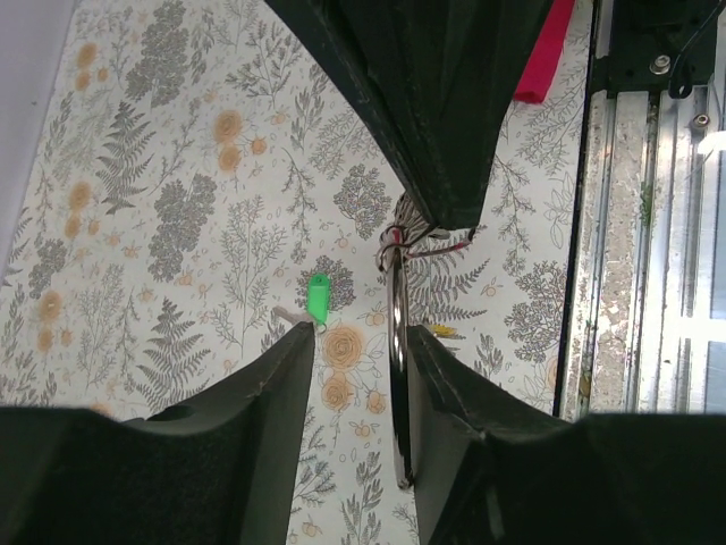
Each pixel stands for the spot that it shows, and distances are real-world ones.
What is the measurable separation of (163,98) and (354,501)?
0.510 metres

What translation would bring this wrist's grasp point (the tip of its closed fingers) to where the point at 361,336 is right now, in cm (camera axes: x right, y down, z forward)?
(0.0, 3.4, 24.9)

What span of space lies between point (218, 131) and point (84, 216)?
22.0 cm

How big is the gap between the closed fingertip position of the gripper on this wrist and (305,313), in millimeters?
275

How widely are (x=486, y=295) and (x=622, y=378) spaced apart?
11.5 cm

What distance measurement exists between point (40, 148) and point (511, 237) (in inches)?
25.83

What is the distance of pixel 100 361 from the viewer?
1.664 feet

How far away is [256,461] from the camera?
2.85 inches

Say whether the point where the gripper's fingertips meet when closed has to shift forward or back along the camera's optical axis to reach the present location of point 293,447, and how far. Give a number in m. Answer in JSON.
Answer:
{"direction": "back", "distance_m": 0.039}

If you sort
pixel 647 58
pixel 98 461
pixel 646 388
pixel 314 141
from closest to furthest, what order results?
pixel 98 461
pixel 646 388
pixel 647 58
pixel 314 141

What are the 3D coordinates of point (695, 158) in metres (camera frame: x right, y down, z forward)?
(0.247, -0.090, 0.326)

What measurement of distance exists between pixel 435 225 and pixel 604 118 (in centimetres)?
30.8

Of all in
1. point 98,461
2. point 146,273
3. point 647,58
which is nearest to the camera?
point 98,461

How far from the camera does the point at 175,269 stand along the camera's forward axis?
49.1 centimetres

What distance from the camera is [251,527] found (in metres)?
0.074

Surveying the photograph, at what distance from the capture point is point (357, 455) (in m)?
0.381

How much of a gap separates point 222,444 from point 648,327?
345mm

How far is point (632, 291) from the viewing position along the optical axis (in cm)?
32.7

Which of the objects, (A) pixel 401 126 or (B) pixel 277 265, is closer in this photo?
(A) pixel 401 126

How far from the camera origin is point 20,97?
0.627m

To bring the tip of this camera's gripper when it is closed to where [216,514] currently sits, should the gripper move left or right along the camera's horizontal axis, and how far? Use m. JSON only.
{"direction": "left", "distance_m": 0.017}

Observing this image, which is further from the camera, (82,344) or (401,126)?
(82,344)

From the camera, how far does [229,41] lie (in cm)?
52.2

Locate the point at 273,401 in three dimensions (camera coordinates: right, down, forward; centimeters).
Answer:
(-1.8, 2.4, 8.5)

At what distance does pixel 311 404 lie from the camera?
15.91 inches

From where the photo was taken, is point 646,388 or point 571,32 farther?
point 571,32

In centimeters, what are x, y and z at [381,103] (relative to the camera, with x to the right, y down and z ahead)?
(0.4, -4.2, 10.5)
